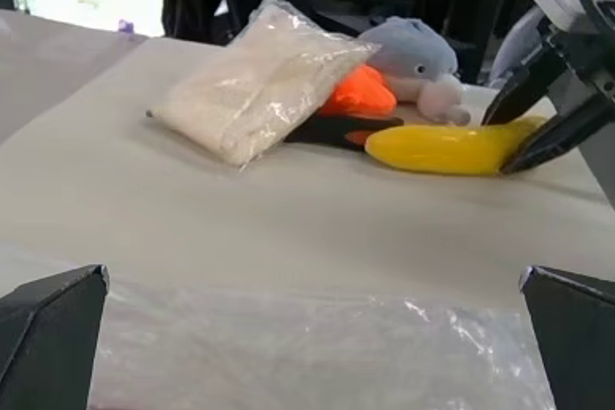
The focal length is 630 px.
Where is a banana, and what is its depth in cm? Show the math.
Position in the image: (446, 149)
Opposite edges: (371, 155), (518, 145)
Span in pixels = sqrt((518 - 371)^2 + (155 - 145)^2) = 147 px
Real span: about 9.3 cm
Depth = focal length * real span / span in pixels = 630 * 9.3 / 147 = 39.9 cm
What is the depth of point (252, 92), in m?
0.38
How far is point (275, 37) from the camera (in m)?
0.41
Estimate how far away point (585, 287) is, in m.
0.09
